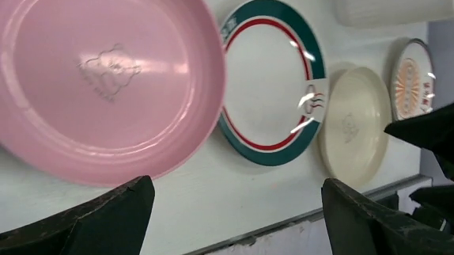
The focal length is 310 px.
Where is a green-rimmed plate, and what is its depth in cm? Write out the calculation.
Pixel: (273, 114)
Endpoints: (272, 165), (276, 0)
Size in the image = sqrt((276 - 272)**2 + (165 - 0)**2) = 165 px
Real size ~ 19.8 cm
Distance = focal length * real size / size in the image = 310 * 19.8 / 165 = 37.2 cm
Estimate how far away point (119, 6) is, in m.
0.272
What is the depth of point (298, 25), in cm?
39.7
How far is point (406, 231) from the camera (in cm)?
8.1
